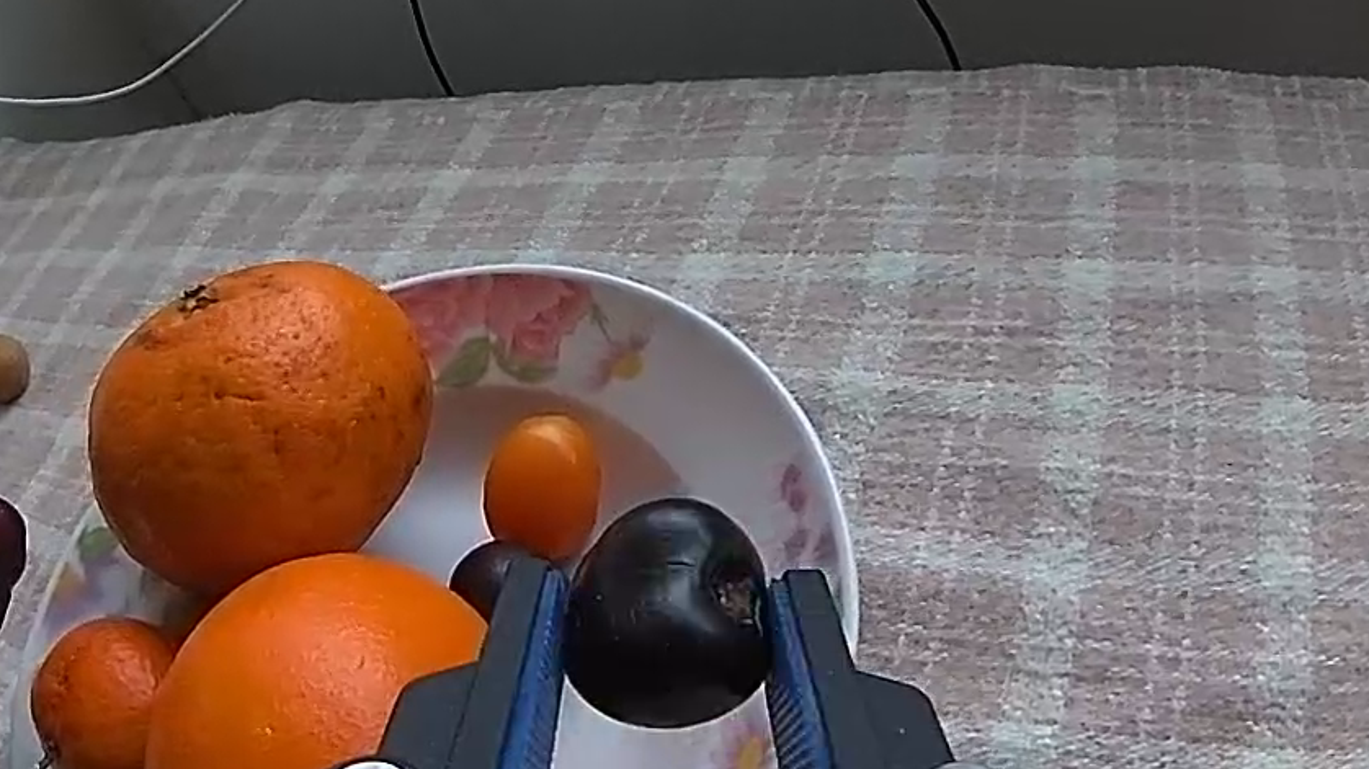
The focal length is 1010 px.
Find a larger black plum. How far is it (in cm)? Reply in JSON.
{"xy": [665, 613], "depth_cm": 10.7}
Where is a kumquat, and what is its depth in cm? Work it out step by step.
Position in the image: (541, 484)
Opposite edges: (488, 460), (599, 504)
Apparent size = √((599 - 488)² + (504 - 460)²) = 119 px
True size ≈ 2.3 cm
Depth = focal length × true size / apparent size = 1010 × 2.3 / 119 = 19.5 cm
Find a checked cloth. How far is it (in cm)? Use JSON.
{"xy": [1299, 371], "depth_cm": 18.5}
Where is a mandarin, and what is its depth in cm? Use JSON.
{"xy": [97, 714], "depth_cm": 14.9}
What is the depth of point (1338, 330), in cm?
18.8
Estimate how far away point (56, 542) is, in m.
0.26
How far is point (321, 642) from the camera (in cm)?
13.1
